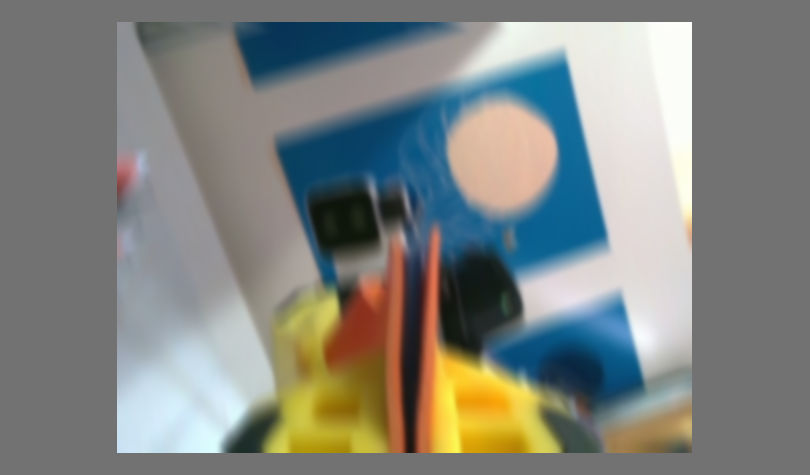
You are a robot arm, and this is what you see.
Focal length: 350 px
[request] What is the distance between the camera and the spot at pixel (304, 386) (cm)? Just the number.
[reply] 7.1
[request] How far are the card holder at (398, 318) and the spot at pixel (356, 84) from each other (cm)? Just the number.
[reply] 69.4
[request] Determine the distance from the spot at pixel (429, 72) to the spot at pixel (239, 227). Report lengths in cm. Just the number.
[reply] 48.4
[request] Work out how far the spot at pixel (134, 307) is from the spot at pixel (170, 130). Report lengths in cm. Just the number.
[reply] 32.5
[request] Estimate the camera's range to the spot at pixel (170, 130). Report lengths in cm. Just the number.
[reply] 56.1
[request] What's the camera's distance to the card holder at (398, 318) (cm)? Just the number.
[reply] 7.8
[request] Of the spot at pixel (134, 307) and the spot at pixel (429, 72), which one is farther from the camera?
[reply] spot at pixel (429, 72)
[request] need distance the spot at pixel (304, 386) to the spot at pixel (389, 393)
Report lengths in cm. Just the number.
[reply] 1.8
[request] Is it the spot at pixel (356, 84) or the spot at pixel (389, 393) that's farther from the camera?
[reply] spot at pixel (356, 84)
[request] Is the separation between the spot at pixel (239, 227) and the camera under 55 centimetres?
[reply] no
